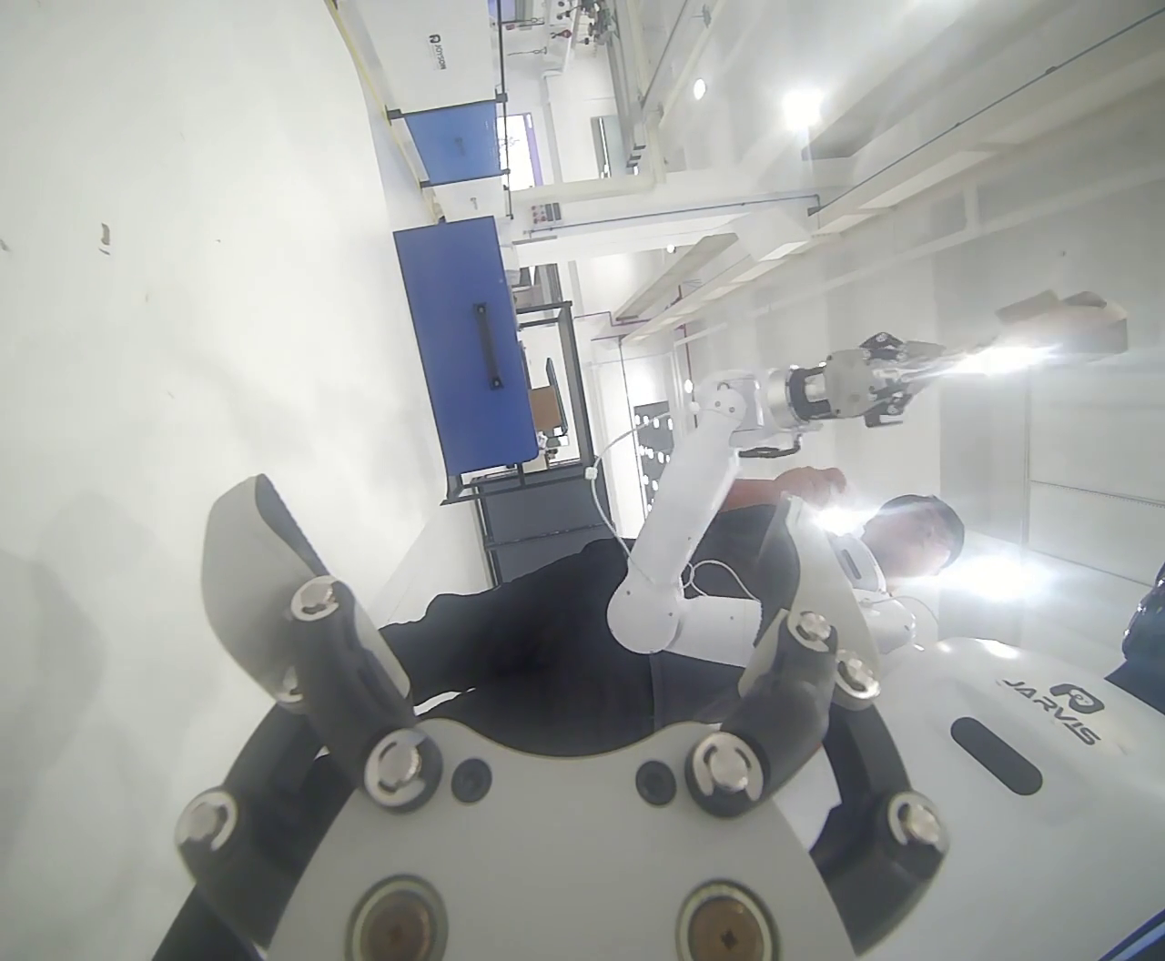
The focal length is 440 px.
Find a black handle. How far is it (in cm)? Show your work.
Pixel: (479, 308)
Opposite edges: (479, 303), (497, 389)
Apparent size = √((497 − 479)² + (389 − 303)²) = 88 px
Real size ≈ 13.7 cm
Depth = focal length × real size / apparent size = 440 × 13.7 / 88 = 68.5 cm
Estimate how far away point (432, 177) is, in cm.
456.7
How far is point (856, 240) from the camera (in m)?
5.04
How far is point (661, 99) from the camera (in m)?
5.19
